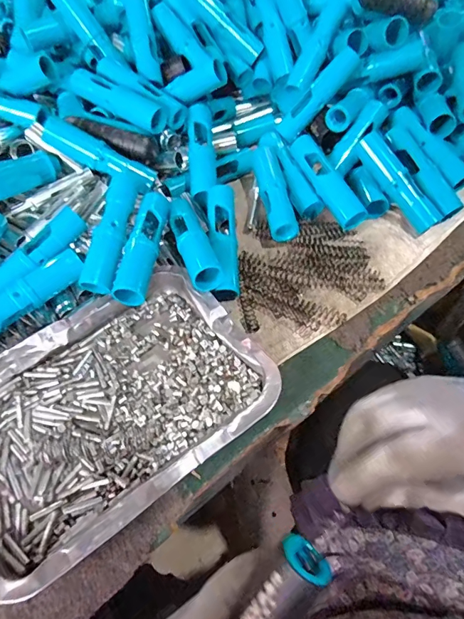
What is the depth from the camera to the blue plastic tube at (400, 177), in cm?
44.5
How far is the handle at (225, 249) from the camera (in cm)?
41.8
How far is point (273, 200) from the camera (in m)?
0.45
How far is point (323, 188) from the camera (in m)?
0.44
